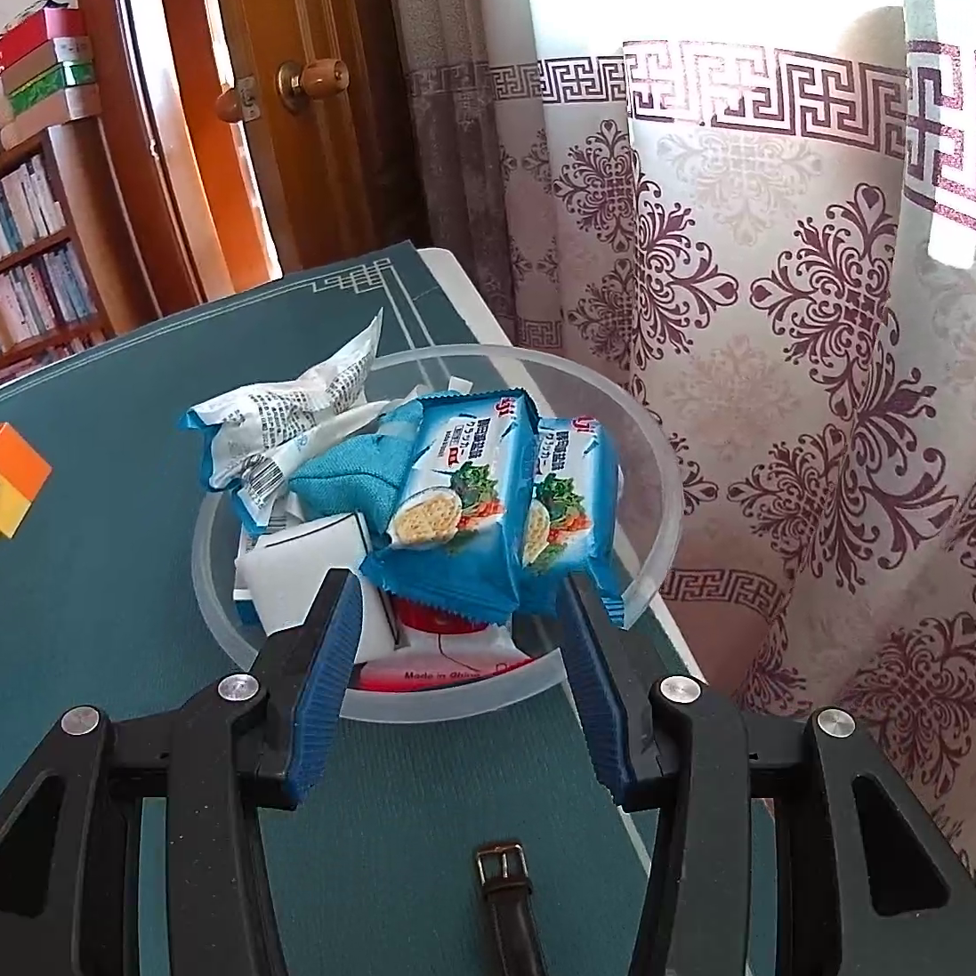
To pick up the blue cracker pack at pixel (451, 553), how wide is it across? I need it in cm.
approx. 4.6cm
Estimate depth: the bookshelf at pixel (16, 269). I need it in cm.
approx. 107.7cm
